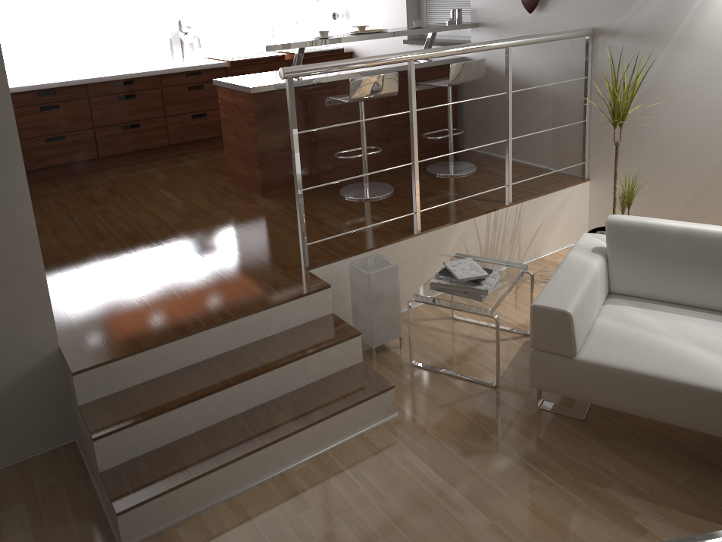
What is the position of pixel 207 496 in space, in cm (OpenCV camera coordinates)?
(-58, 83, 267)

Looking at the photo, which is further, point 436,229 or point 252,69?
point 252,69

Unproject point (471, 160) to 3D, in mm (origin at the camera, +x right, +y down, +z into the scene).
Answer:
(890, -883, 5263)

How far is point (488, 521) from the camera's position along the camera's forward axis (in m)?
2.54

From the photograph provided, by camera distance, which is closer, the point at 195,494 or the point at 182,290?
the point at 195,494

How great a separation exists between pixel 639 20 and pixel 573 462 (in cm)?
271

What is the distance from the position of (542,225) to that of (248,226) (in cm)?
195

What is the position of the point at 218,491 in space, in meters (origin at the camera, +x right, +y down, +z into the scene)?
(-0.54, 0.82, 2.69)

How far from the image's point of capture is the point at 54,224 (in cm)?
440

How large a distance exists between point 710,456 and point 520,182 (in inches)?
79.5

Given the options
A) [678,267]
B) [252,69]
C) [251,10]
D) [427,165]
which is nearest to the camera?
[678,267]

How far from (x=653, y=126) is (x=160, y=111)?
13.1 feet

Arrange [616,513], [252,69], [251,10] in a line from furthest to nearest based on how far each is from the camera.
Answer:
[251,10] > [252,69] > [616,513]

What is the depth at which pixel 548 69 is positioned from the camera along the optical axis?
4617 millimetres

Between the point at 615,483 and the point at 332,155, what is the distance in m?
3.00

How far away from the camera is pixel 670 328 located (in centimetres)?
286

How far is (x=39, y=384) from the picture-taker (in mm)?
2924

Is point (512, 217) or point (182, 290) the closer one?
point (182, 290)

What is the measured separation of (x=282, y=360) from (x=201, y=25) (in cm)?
448

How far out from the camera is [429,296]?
3260 millimetres

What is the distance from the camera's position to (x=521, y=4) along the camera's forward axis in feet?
15.2

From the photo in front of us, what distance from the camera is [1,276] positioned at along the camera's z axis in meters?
2.69

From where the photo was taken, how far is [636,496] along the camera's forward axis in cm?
260
